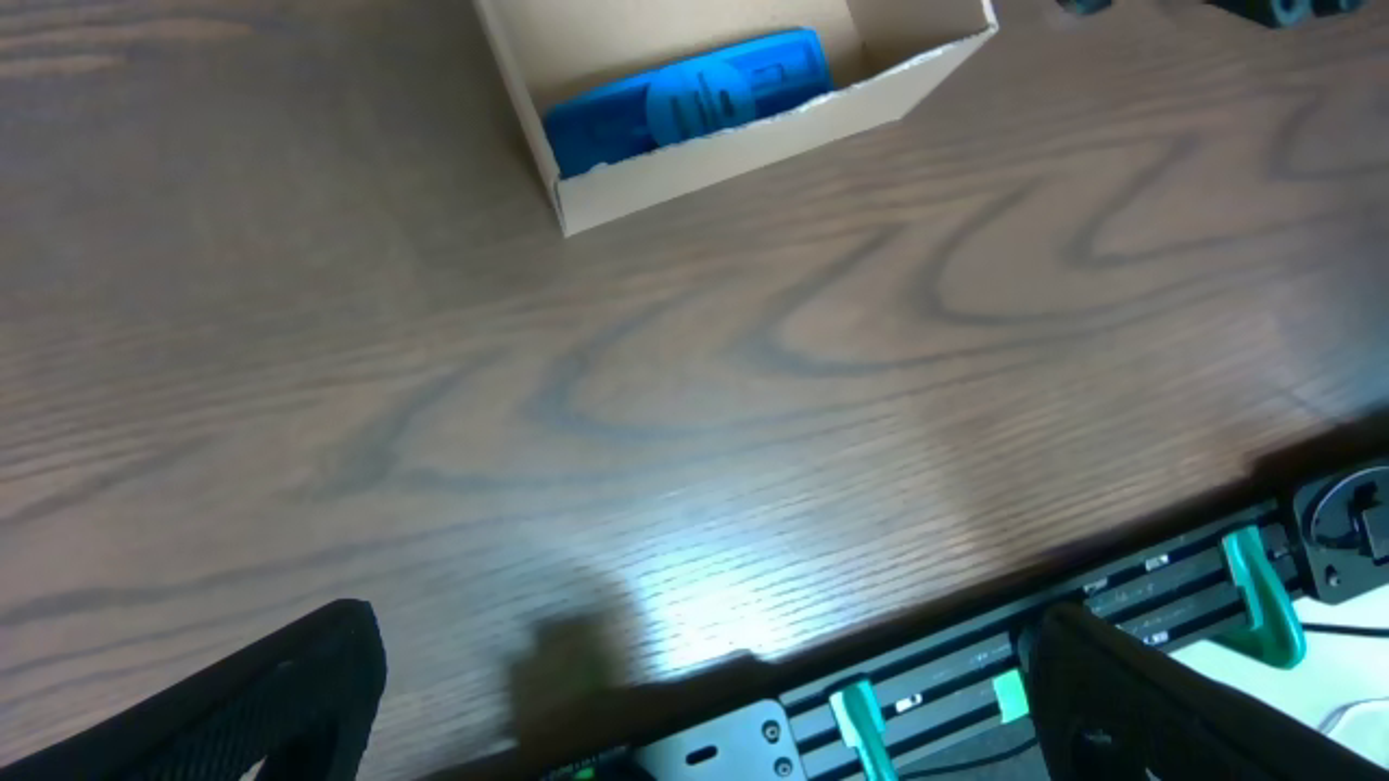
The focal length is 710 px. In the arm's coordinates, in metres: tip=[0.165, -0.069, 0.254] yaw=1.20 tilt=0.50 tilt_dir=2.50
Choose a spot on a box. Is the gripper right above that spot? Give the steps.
Box: pixel (571, 44)
Going straight down, the gripper lands at: (619, 472)
Gap right in the image ≈ -0.027 m
Gap up in the image ≈ 0.217 m
Image right, in the arm's axes = (cos(yaw), sin(yaw)) = (cos(1.20), sin(1.20)) = (0.362, 0.932)
Image up, in the arm's axes = (-sin(yaw), cos(yaw)) = (-0.932, 0.362)
Move = gap right × image right + gap up × image up = -0.027 × (0.362, 0.932) + 0.217 × (-0.932, 0.362) = (-0.212, 0.053) m
Target = tip + move = (0.165, -0.069) + (-0.212, 0.053) = (-0.047, -0.016) m
Length of the move = √((-0.212)² + 0.053²) = 0.219 m
Lined up (within 0.02 m)? 0.219 ≥ 0.02, so no
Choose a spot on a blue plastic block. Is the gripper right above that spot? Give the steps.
Blue plastic block: pixel (745, 83)
Going straight down, the gripper lands at: (619, 472)
Gap right in the image ≈ 0.057 m
Gap up in the image ≈ 0.192 m
Image right, in the arm's axes = (cos(yaw), sin(yaw)) = (cos(1.20), sin(1.20)) = (0.362, 0.932)
Image up, in the arm's axes = (-sin(yaw), cos(yaw)) = (-0.932, 0.362)
Move = gap right × image right + gap up × image up = 0.057 × (0.362, 0.932) + 0.192 × (-0.932, 0.362) = (-0.158, 0.123) m
Target = tip + move = (0.165, -0.069) + (-0.158, 0.123) = (0.007, 0.054) m
Length of the move = √((-0.158)² + 0.123²) = 0.200 m
Lined up (within 0.02 m)? 0.200 ≥ 0.02, so no
